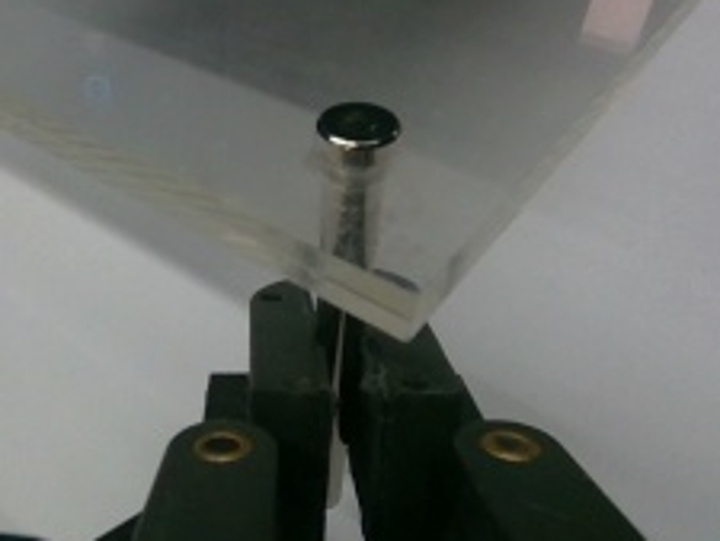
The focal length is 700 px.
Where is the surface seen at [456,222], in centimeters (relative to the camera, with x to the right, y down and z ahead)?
(1.8, -0.9, 13.5)

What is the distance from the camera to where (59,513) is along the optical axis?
0.407ft

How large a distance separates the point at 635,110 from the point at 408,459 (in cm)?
13.7

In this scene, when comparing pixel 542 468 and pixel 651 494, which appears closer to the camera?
pixel 542 468

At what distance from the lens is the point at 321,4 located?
7.88 inches

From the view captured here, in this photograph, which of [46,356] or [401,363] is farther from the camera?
[46,356]

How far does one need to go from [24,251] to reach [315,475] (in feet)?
0.399

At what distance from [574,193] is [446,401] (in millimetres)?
105

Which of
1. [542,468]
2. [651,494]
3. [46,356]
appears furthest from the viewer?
[46,356]

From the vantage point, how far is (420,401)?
0.073m

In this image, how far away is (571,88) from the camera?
0.173 m

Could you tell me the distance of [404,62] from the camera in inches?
7.17

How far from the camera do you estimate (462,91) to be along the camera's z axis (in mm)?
174

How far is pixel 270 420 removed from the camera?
0.244 ft

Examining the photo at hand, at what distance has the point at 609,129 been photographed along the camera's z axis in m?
0.177

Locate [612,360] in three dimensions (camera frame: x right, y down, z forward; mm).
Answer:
(48, 17, 140)

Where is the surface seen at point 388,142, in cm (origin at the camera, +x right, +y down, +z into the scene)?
(0.3, -1.4, 7.6)

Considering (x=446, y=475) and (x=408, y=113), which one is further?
(x=408, y=113)

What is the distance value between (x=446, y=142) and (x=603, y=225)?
1.51 inches

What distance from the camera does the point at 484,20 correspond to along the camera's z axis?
19.2 cm

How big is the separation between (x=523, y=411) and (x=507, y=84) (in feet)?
0.268

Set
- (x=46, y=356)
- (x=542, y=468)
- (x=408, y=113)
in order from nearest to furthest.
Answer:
(x=542, y=468) → (x=46, y=356) → (x=408, y=113)

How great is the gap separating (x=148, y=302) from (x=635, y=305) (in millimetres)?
102
